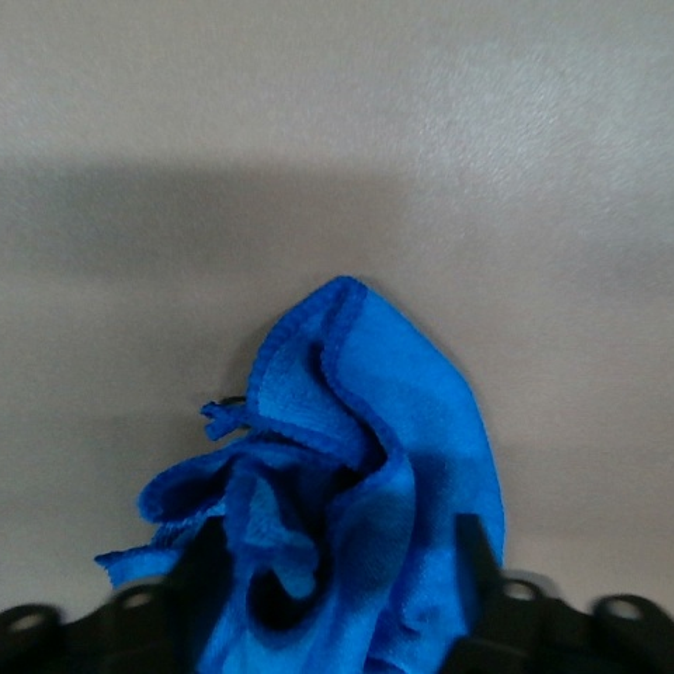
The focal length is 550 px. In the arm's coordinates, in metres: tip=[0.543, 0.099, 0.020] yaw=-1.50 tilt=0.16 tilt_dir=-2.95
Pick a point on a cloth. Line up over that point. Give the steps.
Cloth: pixel (351, 473)
Spot straight below the gripper: (342, 537)
Offset right in the image ≈ 0.004 m
Offset up in the image ≈ 0.023 m
Image right, in the arm's axes = (cos(yaw), sin(yaw)) = (cos(-1.50), sin(-1.50)) = (0.071, -0.997)
Image up, in the arm's axes = (-sin(yaw), cos(yaw)) = (0.997, 0.071)
Move = offset right × image right + offset up × image up = 0.004 × (0.071, -0.997) + 0.023 × (0.997, 0.071) = (0.023, -0.002) m
Target = tip + move = (0.543, 0.099) + (0.023, -0.002) = (0.566, 0.097) m
Distance to move = √(0.023² + (-0.002)²) = 0.023 m
Lined up already (within 0.02 m)? 0.023 ≥ 0.02, so no
